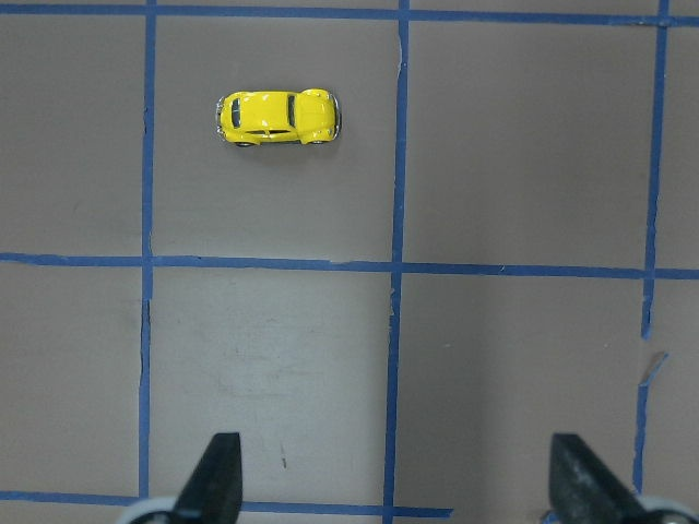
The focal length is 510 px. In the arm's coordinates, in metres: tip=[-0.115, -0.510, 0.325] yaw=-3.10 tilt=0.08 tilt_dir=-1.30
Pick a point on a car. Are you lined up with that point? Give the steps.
Car: at (251, 117)
Spot straight below the gripper: (372, 313)
Offset right in the picture ≈ -0.106 m
Offset up in the picture ≈ 0.182 m
Picture right, in the arm's axes = (cos(yaw), sin(yaw)) = (cos(-3.10), sin(-3.10)) = (-0.999, -0.042)
Picture up, in the arm's axes = (-sin(yaw), cos(yaw)) = (0.042, -0.999)
Move = offset right × picture right + offset up × picture up = -0.106 × (-0.999, -0.042) + 0.182 × (0.042, -0.999) = (0.114, -0.177) m
Goal = tip + move = (-0.115, -0.510) + (0.114, -0.177) = (-0.001, -0.687) m
Length of the move = √(0.114² + (-0.177)²) = 0.211 m
Lined up (within 0.02 m)? 0.211 ≥ 0.02, so no
